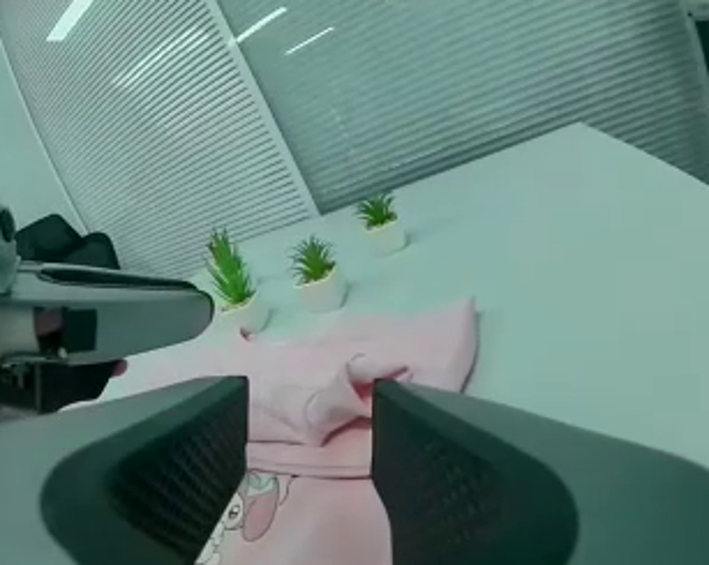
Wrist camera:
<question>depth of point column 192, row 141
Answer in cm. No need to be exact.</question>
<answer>approx. 94 cm</answer>
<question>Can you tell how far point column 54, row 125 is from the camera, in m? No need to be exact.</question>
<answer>approx. 1.05 m</answer>
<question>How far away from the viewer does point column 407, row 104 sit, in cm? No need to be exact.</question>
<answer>approx. 76 cm</answer>
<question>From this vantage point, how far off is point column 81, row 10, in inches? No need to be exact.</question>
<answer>approx. 30 in</answer>
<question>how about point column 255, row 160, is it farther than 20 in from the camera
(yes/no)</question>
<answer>yes</answer>
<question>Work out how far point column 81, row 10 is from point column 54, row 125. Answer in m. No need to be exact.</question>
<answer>approx. 0.53 m</answer>
